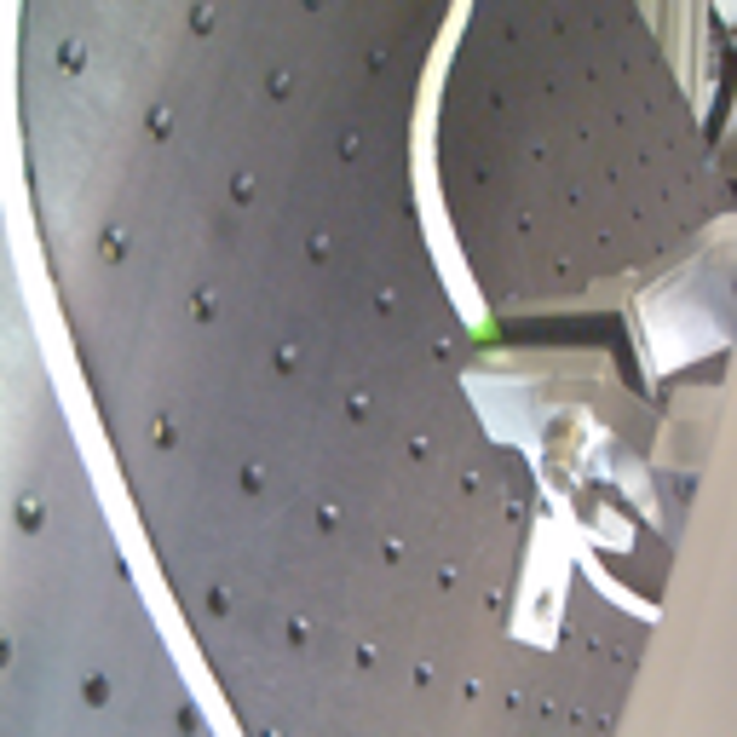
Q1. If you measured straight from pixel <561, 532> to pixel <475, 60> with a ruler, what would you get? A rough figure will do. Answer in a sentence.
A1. The real-world distance between pixel <561, 532> and pixel <475, 60> is approximately 5 in.

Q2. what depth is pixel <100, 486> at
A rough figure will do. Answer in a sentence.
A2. The camera sees pixel <100, 486> at a depth of 5 in.

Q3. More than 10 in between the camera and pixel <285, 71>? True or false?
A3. false

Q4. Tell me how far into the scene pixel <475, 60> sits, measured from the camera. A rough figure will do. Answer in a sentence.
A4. The camera sees pixel <475, 60> at a depth of 8 in.

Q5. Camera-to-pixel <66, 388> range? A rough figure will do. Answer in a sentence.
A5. The z-distance from the camera to pixel <66, 388> is 5 in.

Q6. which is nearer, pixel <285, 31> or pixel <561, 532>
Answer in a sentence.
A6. In the comparison between pixel <285, 31> and pixel <561, 532>, the closer to the camera is pixel <285, 31>.

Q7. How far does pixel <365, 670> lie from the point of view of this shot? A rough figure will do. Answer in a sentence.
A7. The distance between the lens and pixel <365, 670> is 6 in.

